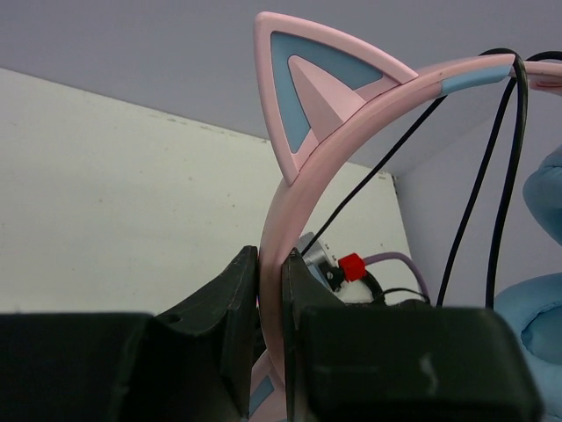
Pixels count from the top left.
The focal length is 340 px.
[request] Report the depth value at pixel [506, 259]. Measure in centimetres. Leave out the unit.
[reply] 78.9
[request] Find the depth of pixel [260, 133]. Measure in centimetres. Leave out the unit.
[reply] 86.7
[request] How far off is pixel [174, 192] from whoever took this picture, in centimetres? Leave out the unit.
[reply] 70.0
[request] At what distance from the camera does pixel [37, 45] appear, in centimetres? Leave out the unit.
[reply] 60.8
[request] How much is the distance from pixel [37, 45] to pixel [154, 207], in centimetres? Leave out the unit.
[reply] 35.1
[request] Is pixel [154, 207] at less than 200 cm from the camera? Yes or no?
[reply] yes
